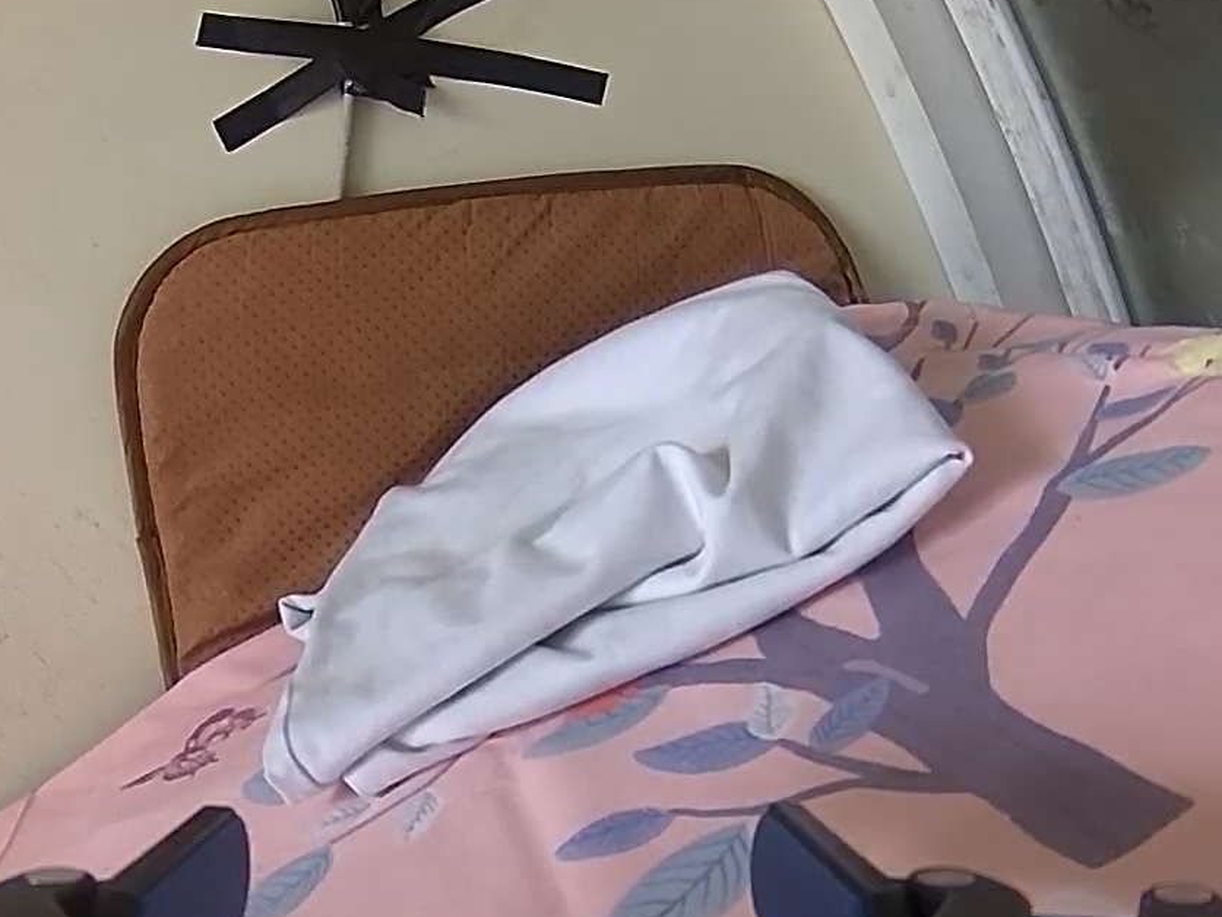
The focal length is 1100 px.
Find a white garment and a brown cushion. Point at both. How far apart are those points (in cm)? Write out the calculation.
White garment: at (610, 536), depth ≈ 33.0 cm
Brown cushion: at (347, 331), depth ≈ 53.6 cm
Gap across the image ≈ 15.2 cm
Depth gap = 53.6 - 33.0 = 20.6 cm
Total distance = √(gap across the image² + depth gap²) = √(15.2² + 20.6²) = 25.6 cm
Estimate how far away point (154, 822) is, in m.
0.398
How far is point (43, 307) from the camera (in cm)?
52.2
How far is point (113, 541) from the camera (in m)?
0.553
